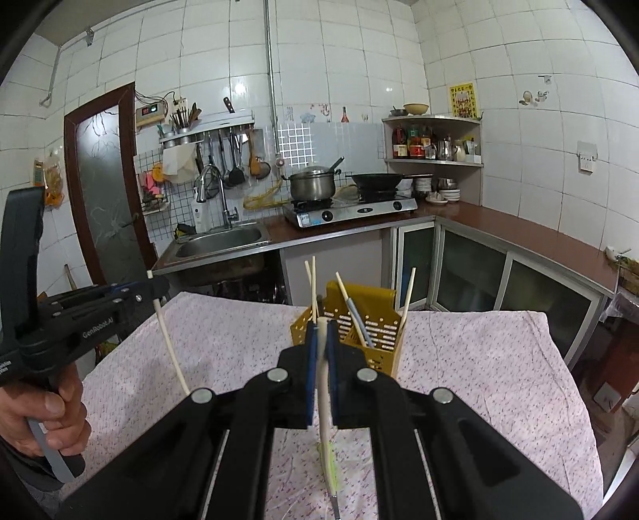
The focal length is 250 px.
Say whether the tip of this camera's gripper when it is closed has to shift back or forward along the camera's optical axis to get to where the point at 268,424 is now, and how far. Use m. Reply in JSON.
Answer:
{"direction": "back", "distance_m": 0.069}

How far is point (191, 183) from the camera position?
4.388 feet

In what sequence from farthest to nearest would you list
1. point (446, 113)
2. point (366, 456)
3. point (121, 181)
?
point (446, 113), point (121, 181), point (366, 456)

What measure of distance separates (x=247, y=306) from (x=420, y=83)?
217.5cm

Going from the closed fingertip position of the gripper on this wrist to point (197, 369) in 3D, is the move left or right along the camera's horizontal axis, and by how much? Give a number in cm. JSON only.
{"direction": "left", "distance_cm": 24.7}

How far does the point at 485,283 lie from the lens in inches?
43.13

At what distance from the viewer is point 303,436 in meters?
0.293

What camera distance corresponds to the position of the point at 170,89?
3.432ft

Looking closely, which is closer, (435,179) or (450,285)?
(450,285)

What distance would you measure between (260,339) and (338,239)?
808mm

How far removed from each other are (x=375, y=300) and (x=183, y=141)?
4.626 feet

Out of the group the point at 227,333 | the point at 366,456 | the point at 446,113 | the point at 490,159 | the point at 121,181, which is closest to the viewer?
the point at 366,456

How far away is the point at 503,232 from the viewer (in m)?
0.984

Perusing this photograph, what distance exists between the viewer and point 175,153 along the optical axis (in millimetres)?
1098

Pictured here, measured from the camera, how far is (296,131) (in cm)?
143.9

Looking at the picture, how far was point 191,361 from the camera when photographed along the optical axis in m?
0.436

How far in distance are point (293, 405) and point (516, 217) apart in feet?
5.918

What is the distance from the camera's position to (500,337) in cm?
40.7

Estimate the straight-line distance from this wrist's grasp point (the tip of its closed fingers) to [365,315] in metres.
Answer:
0.250

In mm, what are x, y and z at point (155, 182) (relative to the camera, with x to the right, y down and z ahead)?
(-1020, -497, 1214)

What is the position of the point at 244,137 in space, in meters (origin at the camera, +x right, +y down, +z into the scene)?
(-0.460, -0.755, 1.300)

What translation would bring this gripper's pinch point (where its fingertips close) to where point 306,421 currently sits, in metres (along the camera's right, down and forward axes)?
(-0.005, 0.016, -0.061)

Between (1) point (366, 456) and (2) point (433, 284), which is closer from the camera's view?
(1) point (366, 456)

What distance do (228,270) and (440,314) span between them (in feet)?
3.047

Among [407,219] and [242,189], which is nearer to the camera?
[407,219]

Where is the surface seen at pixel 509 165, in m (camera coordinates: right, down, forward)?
(1.261, -0.648, 1.185)

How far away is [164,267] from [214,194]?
2.060 feet
